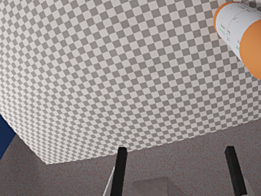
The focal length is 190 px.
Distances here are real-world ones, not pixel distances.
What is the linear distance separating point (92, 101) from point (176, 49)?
0.188 m

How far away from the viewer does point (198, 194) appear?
2002 mm

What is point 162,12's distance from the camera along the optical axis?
0.854 feet

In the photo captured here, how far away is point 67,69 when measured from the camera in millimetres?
339

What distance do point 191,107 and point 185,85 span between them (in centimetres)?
5.1

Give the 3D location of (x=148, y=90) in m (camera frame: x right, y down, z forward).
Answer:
(0.032, -0.014, 0.343)

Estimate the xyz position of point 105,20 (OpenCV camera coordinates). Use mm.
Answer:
(-41, -118, 279)

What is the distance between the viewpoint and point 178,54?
295mm

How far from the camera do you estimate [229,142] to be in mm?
1425

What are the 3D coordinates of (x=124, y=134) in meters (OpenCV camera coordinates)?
(-0.013, 0.080, 0.418)

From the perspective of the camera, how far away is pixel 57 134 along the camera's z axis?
45.0cm

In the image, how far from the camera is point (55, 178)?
6.968ft

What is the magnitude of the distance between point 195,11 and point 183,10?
0.017 metres

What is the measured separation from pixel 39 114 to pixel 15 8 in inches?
9.35

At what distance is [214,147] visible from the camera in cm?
147.2

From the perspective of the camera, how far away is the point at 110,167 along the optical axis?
1799 mm
